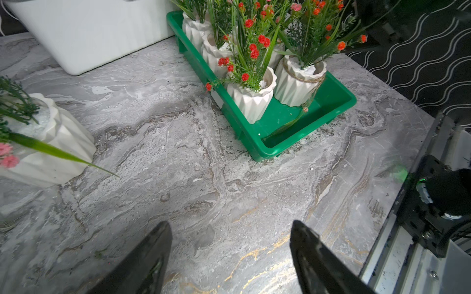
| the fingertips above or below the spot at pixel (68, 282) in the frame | above |
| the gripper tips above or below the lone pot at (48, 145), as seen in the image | below |
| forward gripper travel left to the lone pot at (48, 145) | 3 in |
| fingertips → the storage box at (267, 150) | 6 in |
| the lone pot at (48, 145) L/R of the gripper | left |
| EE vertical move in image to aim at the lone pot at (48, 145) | up |
